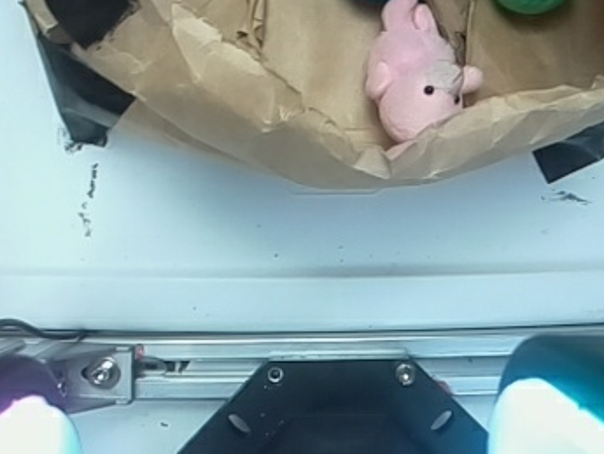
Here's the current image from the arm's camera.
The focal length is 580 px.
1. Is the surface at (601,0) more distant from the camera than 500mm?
No
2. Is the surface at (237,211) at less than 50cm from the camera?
Yes
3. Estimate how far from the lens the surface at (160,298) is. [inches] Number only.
11.1
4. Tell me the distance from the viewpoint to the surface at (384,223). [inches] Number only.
11.2
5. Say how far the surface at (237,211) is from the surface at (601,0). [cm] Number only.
20.7
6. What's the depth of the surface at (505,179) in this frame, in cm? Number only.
28.7
